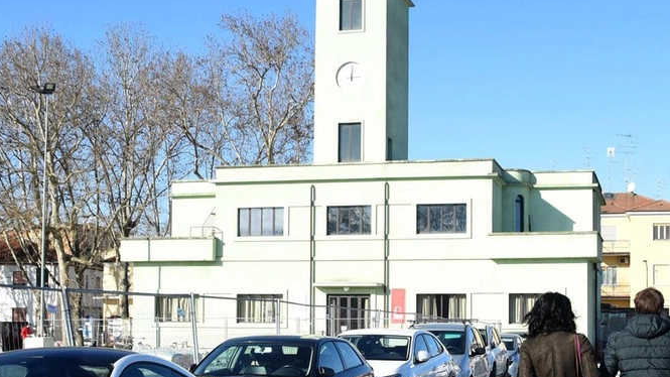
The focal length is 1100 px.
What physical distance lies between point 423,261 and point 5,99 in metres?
21.4

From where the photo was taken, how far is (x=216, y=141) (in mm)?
61141

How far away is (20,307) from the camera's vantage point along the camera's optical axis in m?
14.0

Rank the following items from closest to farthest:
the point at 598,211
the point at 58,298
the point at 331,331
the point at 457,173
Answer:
the point at 58,298, the point at 331,331, the point at 457,173, the point at 598,211

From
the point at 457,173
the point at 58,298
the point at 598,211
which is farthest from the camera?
the point at 598,211

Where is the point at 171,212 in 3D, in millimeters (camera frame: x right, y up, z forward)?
(-8160, -1203, 55435)

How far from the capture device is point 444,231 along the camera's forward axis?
47684mm

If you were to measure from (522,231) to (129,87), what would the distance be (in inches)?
831

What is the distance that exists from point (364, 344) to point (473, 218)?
2942 cm

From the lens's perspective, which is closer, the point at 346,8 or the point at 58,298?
the point at 58,298

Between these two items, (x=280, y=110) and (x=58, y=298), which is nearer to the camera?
(x=58, y=298)

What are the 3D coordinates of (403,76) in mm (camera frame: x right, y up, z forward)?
(3295, 5369, 52891)

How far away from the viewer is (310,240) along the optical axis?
161 ft

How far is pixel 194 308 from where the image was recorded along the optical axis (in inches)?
727

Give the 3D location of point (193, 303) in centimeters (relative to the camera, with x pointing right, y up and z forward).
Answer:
(-236, -193, 1843)

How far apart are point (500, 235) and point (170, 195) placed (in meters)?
18.3

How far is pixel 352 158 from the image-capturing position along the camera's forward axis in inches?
2004

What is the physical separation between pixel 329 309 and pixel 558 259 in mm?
11537

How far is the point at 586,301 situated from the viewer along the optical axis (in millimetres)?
46122

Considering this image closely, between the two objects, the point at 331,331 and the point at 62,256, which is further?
the point at 62,256

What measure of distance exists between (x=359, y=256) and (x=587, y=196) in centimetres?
1244

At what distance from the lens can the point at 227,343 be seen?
13.8 metres

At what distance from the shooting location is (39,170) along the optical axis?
54648 mm
